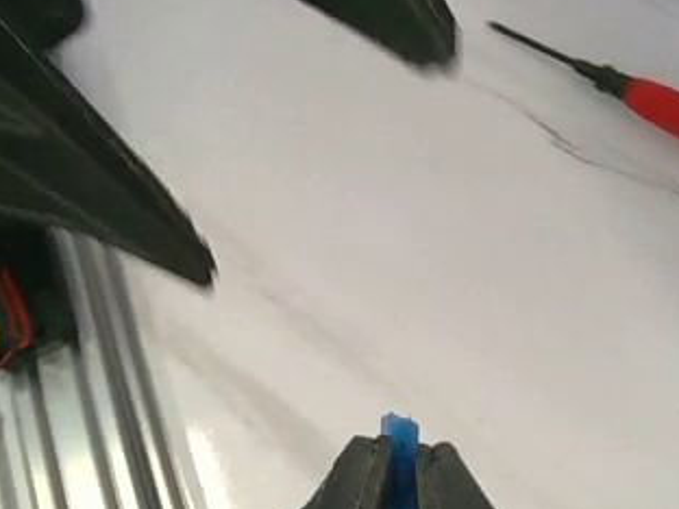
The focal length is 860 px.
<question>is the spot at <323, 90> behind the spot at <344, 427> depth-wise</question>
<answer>Yes.</answer>
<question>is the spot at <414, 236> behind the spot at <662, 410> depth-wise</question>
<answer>Yes.</answer>
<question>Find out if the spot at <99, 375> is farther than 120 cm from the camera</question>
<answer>No.</answer>
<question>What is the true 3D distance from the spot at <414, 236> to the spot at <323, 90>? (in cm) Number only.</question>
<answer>13.0</answer>
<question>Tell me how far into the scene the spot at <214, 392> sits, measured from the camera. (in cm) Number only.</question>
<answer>49.8</answer>
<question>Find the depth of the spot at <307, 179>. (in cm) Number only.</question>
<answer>54.8</answer>
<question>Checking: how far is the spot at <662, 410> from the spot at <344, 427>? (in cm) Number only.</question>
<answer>16.9</answer>
